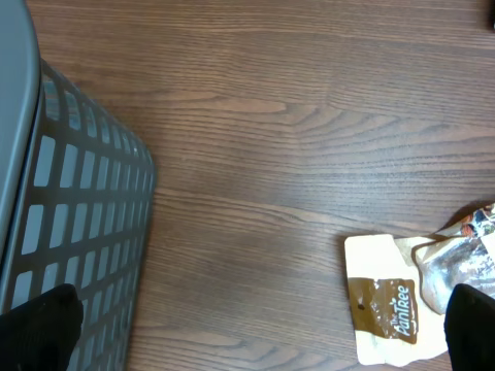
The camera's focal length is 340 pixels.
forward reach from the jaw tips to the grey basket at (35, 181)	8.0 centimetres
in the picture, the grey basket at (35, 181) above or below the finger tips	above
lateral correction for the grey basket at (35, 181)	left
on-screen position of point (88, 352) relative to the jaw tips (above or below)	below
